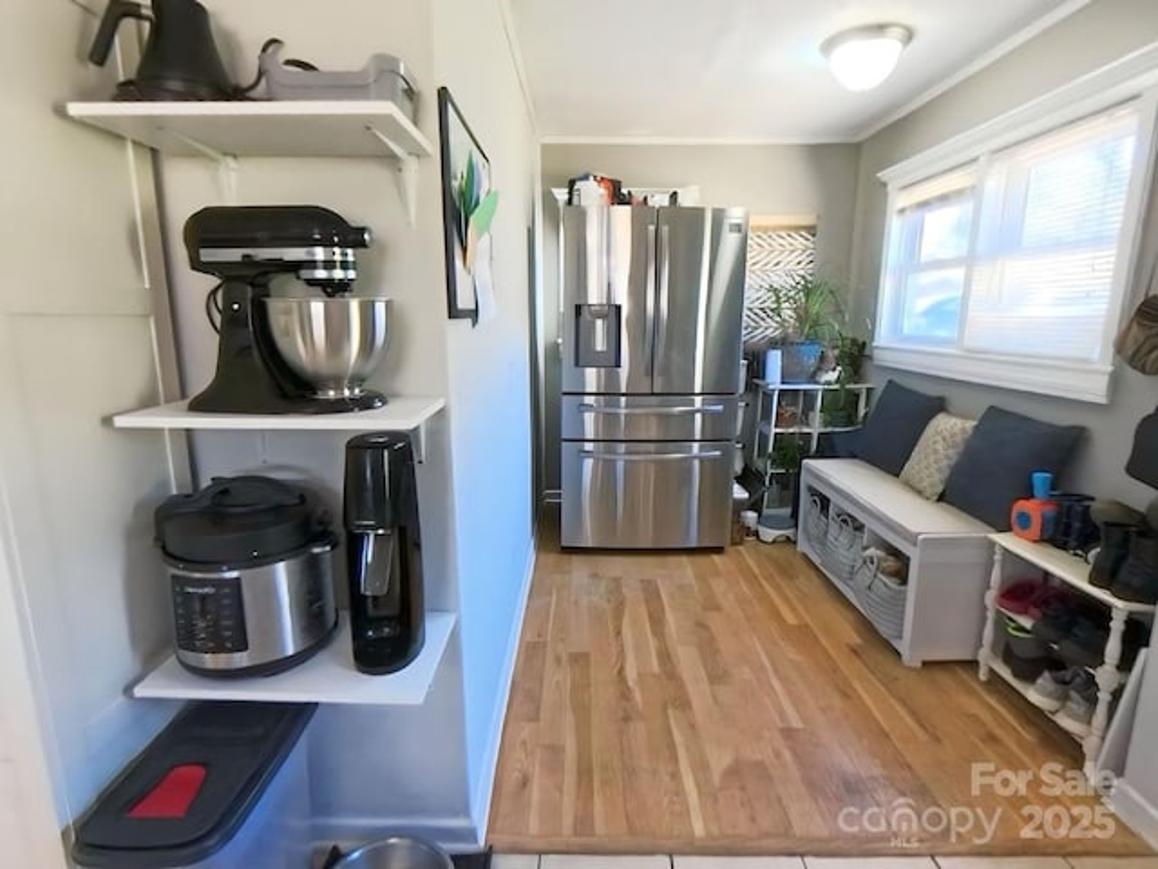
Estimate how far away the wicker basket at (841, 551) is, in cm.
281.1
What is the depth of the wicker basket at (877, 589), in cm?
241.0
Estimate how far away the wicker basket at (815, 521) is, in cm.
315.0
